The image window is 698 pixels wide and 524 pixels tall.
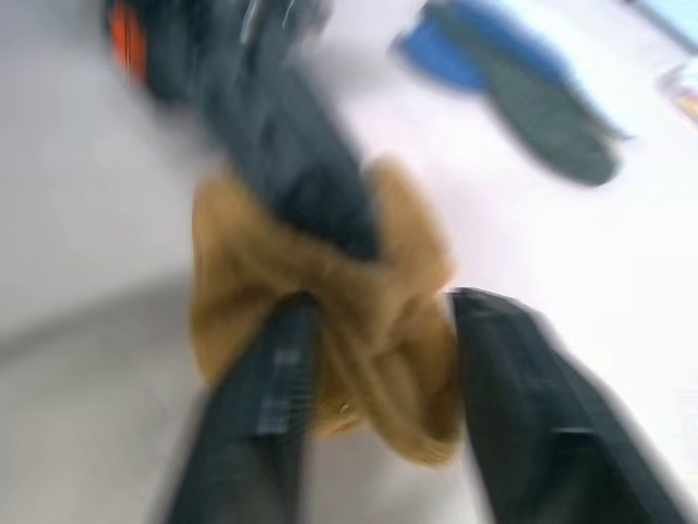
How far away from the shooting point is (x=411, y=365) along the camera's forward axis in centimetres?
9.3

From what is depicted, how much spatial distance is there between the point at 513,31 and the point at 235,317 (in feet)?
0.928

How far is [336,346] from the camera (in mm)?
89

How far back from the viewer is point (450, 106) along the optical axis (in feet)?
0.817

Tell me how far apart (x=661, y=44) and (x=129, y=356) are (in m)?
0.584

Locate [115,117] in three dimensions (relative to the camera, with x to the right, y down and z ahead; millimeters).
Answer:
(-85, -53, 158)

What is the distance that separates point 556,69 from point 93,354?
12.44 inches

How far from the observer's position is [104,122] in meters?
0.155

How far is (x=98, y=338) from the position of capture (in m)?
0.118

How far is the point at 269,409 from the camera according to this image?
0.060 metres

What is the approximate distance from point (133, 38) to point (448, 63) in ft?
0.665

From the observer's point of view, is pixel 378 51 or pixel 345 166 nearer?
pixel 345 166

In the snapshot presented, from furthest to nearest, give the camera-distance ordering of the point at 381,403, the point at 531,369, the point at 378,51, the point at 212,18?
the point at 378,51, the point at 212,18, the point at 381,403, the point at 531,369

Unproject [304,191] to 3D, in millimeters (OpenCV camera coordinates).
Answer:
(-8, -15, 94)

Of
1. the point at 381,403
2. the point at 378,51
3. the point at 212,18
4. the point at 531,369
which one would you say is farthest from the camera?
the point at 378,51

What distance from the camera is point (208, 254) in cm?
10.5

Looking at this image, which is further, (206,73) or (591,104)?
(591,104)

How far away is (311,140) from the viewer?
0.344 feet

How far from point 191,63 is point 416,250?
0.080 metres

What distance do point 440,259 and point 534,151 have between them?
0.177 metres

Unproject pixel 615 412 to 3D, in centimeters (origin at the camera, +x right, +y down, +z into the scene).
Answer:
(4.0, 2.2, 6.1)

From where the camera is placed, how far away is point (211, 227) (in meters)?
0.105
